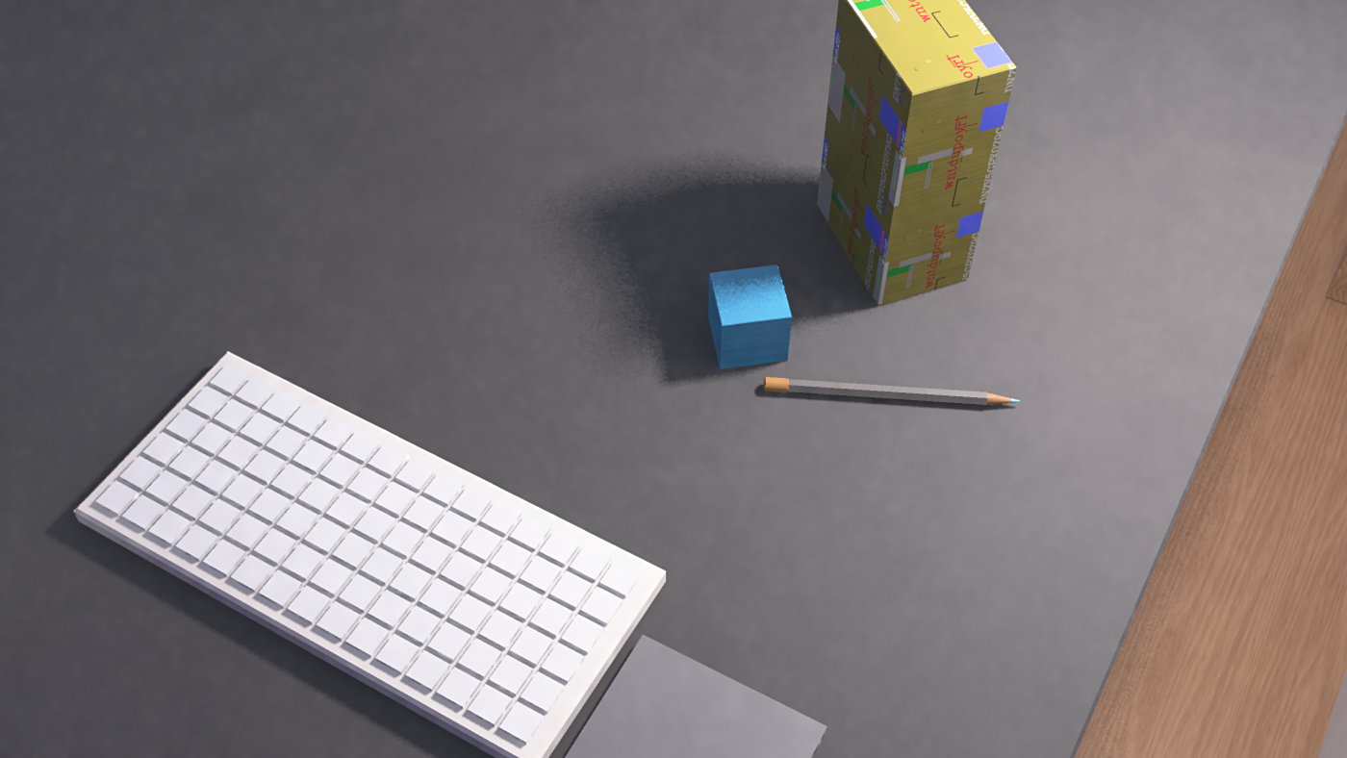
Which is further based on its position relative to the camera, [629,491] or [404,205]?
[404,205]

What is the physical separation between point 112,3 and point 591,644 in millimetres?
648

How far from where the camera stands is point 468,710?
769 millimetres

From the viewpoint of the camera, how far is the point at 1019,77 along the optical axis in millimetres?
1080

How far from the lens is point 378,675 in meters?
0.78

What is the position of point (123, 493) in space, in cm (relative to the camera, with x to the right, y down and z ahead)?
(-30.2, 6.3, 84.7)

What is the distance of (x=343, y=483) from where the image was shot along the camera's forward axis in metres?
0.85

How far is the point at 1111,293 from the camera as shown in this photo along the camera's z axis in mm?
958

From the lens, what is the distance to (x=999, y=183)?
40.01 inches

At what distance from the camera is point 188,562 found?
0.82 meters

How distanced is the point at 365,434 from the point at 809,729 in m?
0.30

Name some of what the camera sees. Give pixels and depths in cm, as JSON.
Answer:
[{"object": "keyboard", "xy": [377, 557], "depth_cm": 82.2}, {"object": "box", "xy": [911, 139], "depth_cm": 84.1}]

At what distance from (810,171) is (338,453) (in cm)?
36.8

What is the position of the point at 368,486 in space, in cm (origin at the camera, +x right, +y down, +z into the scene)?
(-16.9, 5.9, 85.0)

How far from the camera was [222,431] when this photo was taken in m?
0.87

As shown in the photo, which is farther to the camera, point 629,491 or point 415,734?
point 629,491

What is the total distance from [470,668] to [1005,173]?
492 mm
